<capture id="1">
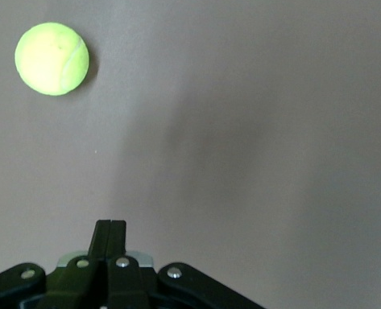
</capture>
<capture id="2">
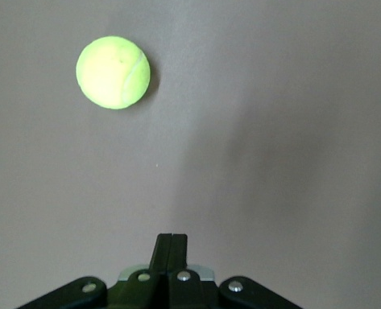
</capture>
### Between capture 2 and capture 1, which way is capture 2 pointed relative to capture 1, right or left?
Left.

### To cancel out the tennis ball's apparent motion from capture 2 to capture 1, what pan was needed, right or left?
Left.

